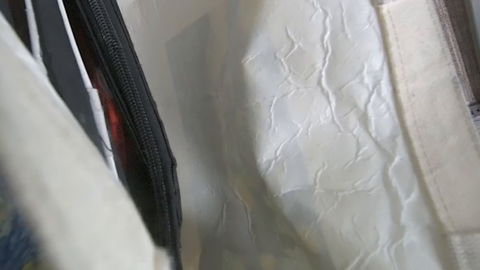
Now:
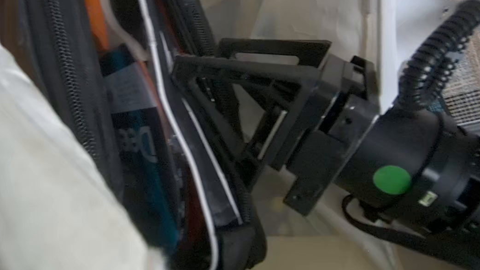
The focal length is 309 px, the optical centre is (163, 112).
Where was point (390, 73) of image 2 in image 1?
moved
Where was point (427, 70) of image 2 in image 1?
moved
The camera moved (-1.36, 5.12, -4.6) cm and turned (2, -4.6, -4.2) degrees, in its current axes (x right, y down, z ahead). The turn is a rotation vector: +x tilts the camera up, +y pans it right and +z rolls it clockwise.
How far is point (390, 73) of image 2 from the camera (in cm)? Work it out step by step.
Same point in image 1: it moved, so can't triangulate
Depth by eye ≈ 14.4 cm
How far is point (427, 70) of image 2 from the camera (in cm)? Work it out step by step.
Same point in image 1: it moved, so can't triangulate
Depth by eye ≈ 13.7 cm
